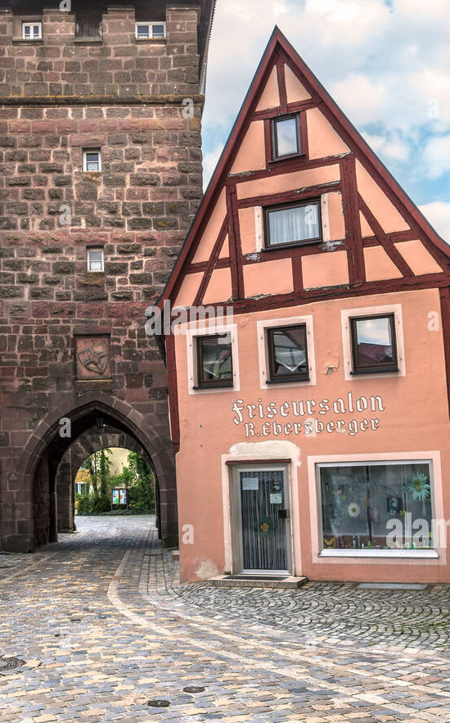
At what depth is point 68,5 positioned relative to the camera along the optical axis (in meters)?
26.1

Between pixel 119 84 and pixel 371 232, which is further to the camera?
pixel 119 84

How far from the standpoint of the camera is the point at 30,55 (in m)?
26.0

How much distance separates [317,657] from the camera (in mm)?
9448

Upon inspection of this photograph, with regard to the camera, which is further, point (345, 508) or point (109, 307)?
point (109, 307)

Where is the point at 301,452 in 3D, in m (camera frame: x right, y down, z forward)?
(1.29, 1.53, 15.37)

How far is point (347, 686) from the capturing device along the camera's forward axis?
8061 millimetres

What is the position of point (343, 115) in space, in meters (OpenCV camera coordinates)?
(2.03, -4.25, 15.74)

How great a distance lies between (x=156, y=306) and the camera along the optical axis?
58.8 feet

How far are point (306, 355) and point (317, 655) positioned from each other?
6879 millimetres

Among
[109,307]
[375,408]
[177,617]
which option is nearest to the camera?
[177,617]

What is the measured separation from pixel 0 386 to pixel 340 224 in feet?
42.5

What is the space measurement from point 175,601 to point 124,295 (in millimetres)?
12541

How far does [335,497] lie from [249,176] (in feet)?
19.6

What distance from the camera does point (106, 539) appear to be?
30.7m

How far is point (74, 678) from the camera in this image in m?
8.45

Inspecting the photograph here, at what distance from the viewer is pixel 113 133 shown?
84.7 ft

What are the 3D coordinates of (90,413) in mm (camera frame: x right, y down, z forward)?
(-3862, 1478, 25900)

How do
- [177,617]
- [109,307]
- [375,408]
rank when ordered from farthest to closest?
[109,307] → [375,408] → [177,617]

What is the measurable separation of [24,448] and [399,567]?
13.4 m

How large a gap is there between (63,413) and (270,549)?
35.6 ft

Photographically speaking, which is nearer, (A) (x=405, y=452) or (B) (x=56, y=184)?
(A) (x=405, y=452)

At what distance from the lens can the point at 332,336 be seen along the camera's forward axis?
15381 mm
